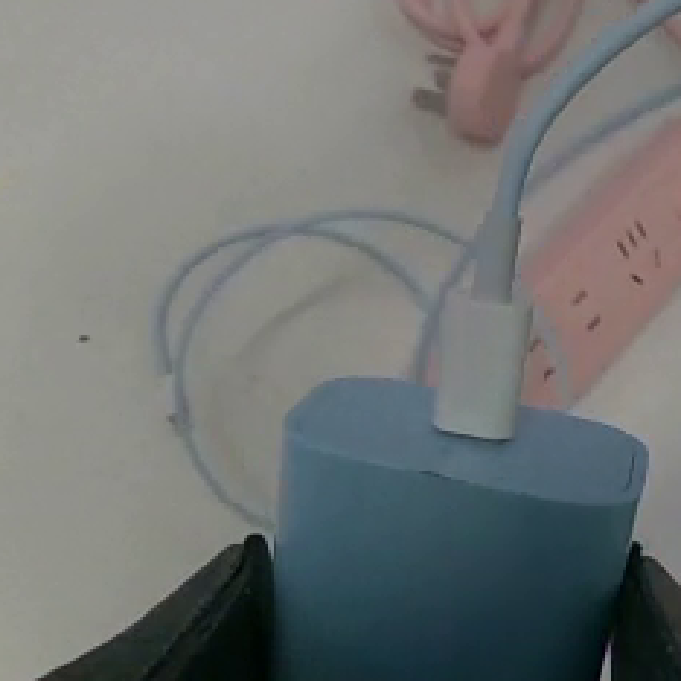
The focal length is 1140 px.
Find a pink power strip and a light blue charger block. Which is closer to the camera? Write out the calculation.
Pink power strip: pixel (630, 243), depth ≈ 45.0 cm
Light blue charger block: pixel (449, 598), depth ≈ 13.1 cm
Depths: 13.1 < 45.0
Answer: light blue charger block
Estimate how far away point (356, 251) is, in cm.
45.2
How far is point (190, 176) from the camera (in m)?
0.44
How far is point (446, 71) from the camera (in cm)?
48.1
